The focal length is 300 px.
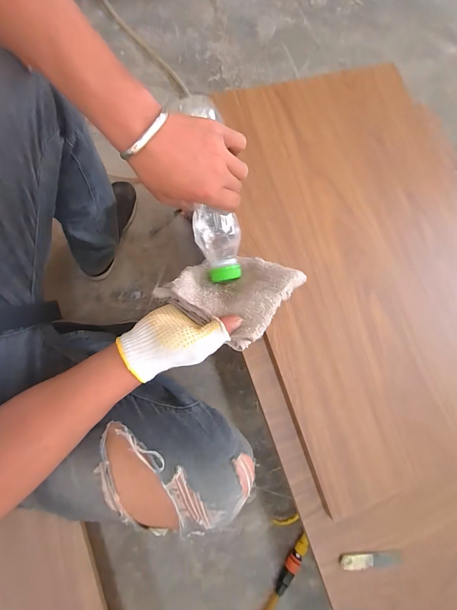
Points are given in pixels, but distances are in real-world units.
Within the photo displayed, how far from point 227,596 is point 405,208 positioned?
2.752 feet

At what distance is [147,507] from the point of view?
341 mm

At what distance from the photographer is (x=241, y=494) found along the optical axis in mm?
347

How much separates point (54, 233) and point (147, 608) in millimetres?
810

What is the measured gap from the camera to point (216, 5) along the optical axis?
0.937 meters

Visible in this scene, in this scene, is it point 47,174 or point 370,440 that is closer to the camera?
point 47,174

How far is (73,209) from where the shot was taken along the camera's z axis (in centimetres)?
51.5

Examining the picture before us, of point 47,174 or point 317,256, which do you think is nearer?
point 47,174

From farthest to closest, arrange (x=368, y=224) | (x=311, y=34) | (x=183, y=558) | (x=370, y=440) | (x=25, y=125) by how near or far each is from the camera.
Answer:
(x=311, y=34) → (x=183, y=558) → (x=368, y=224) → (x=370, y=440) → (x=25, y=125)

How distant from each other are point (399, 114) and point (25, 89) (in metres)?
0.651

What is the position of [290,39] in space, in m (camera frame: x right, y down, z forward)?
(0.196, -0.832, 0.945)

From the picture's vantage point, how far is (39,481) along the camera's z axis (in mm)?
328

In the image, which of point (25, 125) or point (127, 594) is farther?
point (127, 594)

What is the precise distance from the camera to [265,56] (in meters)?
0.931

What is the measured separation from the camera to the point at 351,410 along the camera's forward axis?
47.5 cm

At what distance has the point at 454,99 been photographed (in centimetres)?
98.2

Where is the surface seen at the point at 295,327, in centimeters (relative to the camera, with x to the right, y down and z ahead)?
(11.0, 3.8, 49.7)

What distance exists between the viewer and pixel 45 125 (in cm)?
35.6

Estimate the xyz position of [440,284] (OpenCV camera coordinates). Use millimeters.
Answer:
(369, -35, 526)

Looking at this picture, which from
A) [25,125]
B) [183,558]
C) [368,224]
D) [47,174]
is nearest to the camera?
[25,125]

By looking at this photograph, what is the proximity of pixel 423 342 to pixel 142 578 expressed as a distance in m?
0.707

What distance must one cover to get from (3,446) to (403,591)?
570 mm

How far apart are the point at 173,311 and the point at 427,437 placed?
441mm
